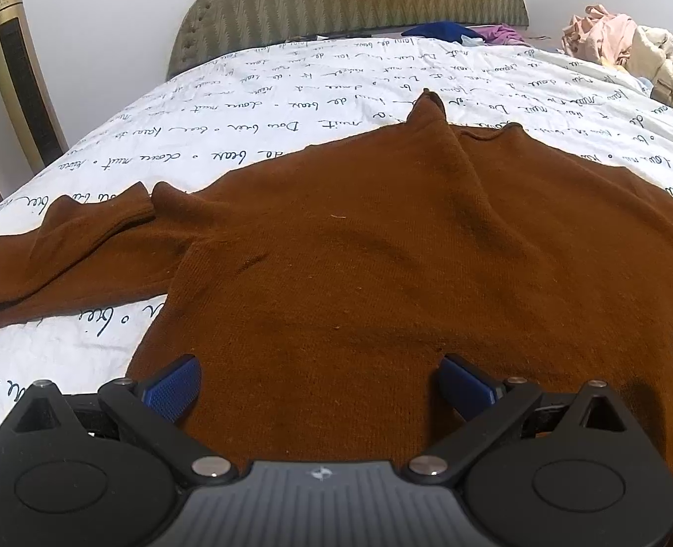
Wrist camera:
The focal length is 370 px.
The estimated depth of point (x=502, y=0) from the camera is 1.565 m.
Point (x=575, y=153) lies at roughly 0.322 m from the camera.
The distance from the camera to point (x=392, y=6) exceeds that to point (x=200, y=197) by 1.005 m.
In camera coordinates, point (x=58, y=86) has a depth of 0.823 m.
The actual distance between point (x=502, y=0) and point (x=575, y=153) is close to 2.061 m.
